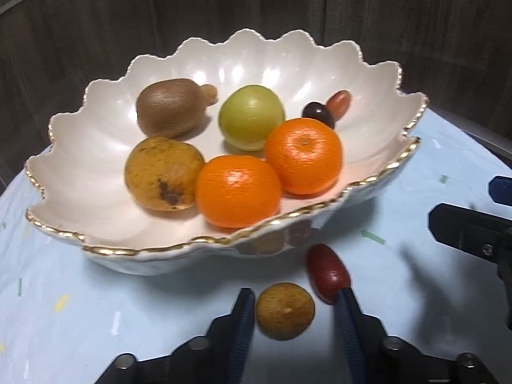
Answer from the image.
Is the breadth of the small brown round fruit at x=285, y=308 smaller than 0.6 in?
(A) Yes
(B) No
(B)
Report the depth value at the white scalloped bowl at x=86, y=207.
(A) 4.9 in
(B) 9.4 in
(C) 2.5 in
(A)
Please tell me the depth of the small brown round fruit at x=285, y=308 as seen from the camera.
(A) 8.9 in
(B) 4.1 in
(B)
